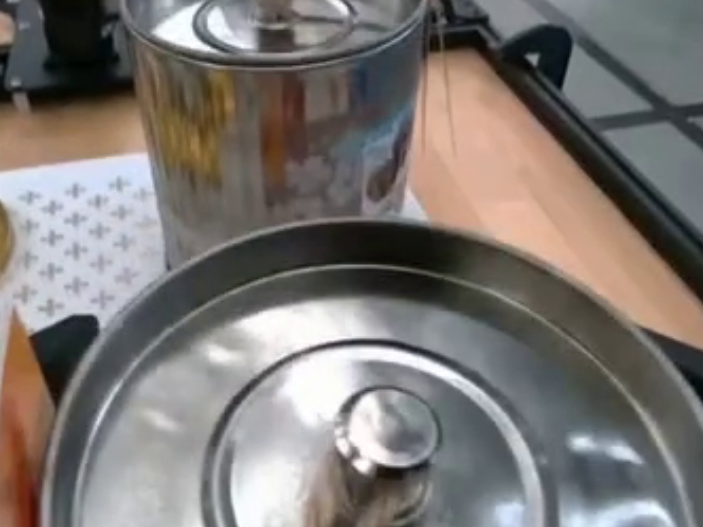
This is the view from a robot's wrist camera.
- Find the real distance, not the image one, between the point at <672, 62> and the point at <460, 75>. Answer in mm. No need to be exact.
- 2116mm
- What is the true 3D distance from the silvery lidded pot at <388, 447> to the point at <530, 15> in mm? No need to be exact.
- 2818mm
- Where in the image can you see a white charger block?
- I'd need a view that shows the white charger block, and this one doesn't.
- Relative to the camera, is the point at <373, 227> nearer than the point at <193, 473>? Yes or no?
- No
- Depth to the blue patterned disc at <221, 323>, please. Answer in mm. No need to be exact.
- I can't tell, because I don't see any blue patterned disc.
